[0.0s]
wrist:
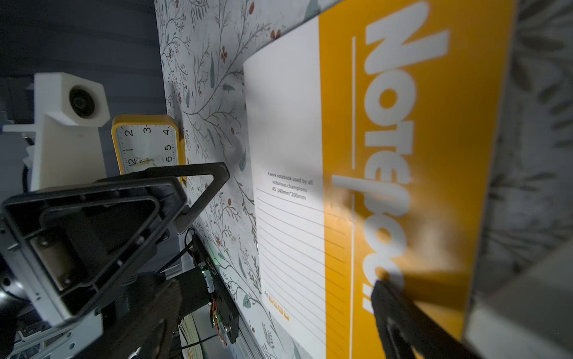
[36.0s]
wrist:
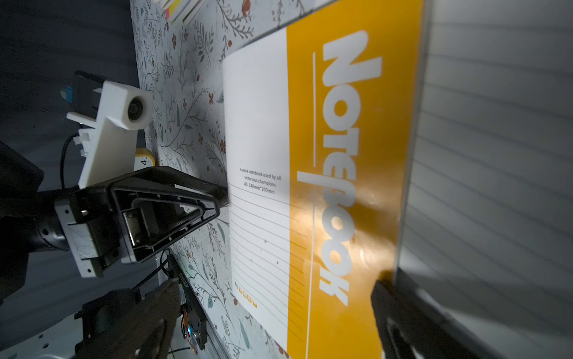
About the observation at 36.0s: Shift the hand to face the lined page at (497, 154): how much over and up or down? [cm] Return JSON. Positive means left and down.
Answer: {"left_cm": -7.1, "down_cm": -6.4}
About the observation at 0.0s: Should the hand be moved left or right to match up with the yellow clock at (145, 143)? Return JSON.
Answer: {"result": "left"}
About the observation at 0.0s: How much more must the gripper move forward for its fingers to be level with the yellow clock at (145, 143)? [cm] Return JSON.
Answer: {"result_cm": 27.4}
